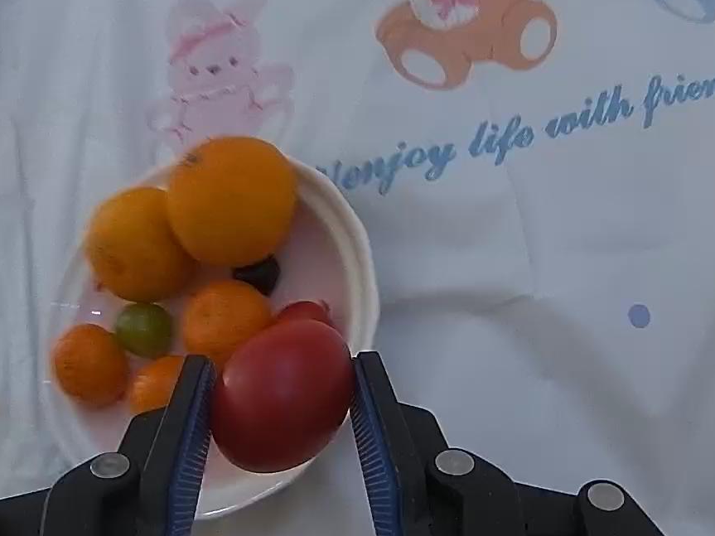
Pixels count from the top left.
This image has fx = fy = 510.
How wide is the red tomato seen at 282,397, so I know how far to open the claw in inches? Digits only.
1.1
